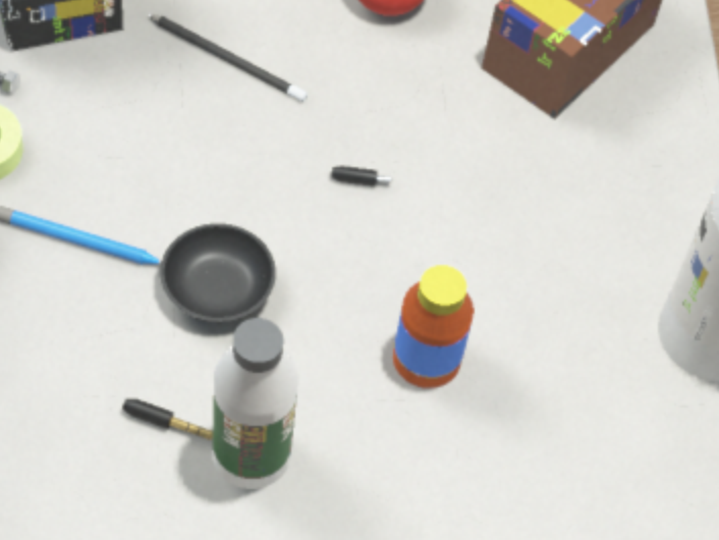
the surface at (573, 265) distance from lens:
125 cm
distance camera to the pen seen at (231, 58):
132 cm
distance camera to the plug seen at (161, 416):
115 cm
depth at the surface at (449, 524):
114 cm
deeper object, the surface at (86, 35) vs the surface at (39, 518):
The surface at (86, 35)
